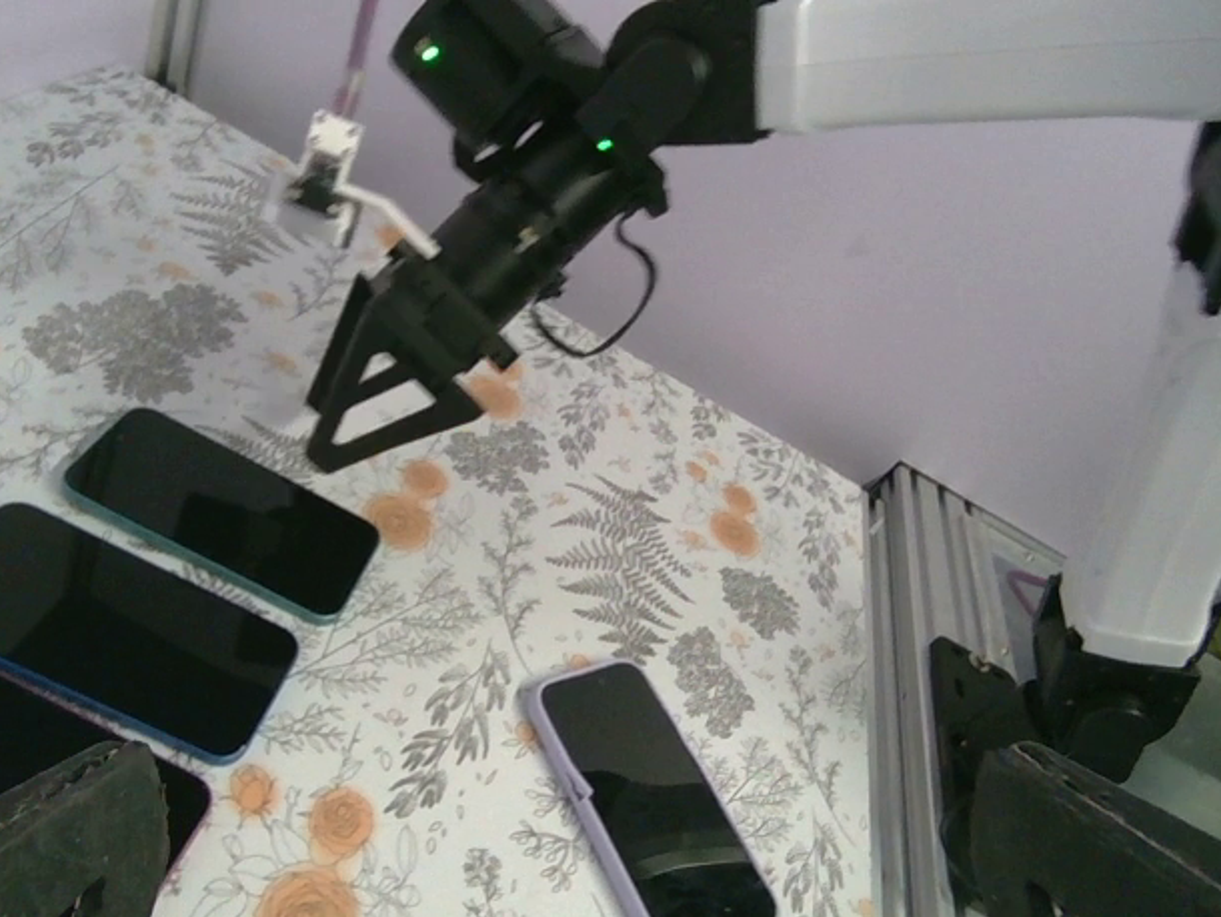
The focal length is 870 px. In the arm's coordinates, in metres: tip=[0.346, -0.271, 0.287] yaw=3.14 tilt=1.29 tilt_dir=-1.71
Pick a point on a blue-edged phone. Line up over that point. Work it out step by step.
Blue-edged phone: at (65, 609)
Spot straight below the gripper: below the image
Error right in the image ≈ -0.115 m
Error up in the image ≈ 0.182 m
Image right, in the arm's axes = (cos(yaw), sin(yaw)) = (cos(3.14), sin(3.14)) = (-1.000, 0.002)
Image up, in the arm's axes = (-sin(yaw), cos(yaw)) = (-0.002, -1.000)
Move = error right × image right + error up × image up = -0.115 × (-1.000, 0.002) + 0.182 × (-0.002, -1.000) = (0.115, -0.182) m
New position = tip + move = (0.346, -0.271) + (0.115, -0.182) = (0.461, -0.453) m
Distance to move = √(0.115² + (-0.182)²) = 0.215 m
Lined up before the move (within 0.02 m)? 0.215 ≥ 0.02, so no
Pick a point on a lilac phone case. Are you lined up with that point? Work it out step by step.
Lilac phone case: at (565, 771)
Spot straight below the gripper: below the image
Error right in the image ≈ 0.119 m
Error up in the image ≈ 0.164 m
Image right, in the arm's axes = (cos(yaw), sin(yaw)) = (cos(3.14), sin(3.14)) = (-1.000, 0.002)
Image up, in the arm's axes = (-sin(yaw), cos(yaw)) = (-0.002, -1.000)
Move = error right × image right + error up × image up = 0.119 × (-1.000, 0.002) + 0.164 × (-0.002, -1.000) = (-0.119, -0.164) m
New position = tip + move = (0.346, -0.271) + (-0.119, -0.164) = (0.227, -0.435) m
Distance to move = √((-0.119)² + (-0.164)²) = 0.203 m
Lined up (within 0.02 m)? 0.203 ≥ 0.02, so no
